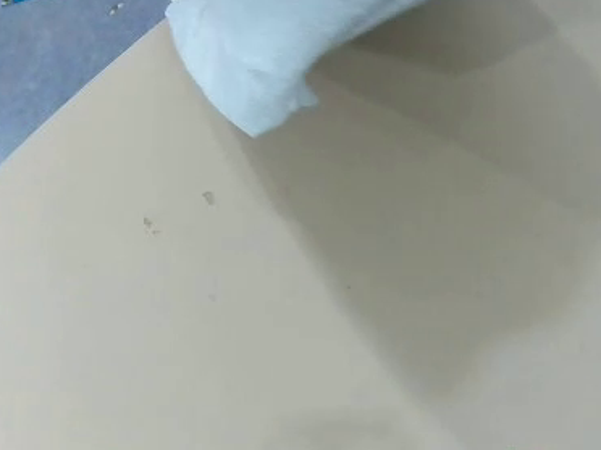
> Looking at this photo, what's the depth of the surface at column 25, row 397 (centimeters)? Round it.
about 48 centimeters
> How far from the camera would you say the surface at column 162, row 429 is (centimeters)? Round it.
about 44 centimeters
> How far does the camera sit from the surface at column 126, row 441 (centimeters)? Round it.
about 44 centimeters
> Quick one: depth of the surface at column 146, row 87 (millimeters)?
about 529 millimeters
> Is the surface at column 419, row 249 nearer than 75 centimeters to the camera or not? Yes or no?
yes
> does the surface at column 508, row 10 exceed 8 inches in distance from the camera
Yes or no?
yes
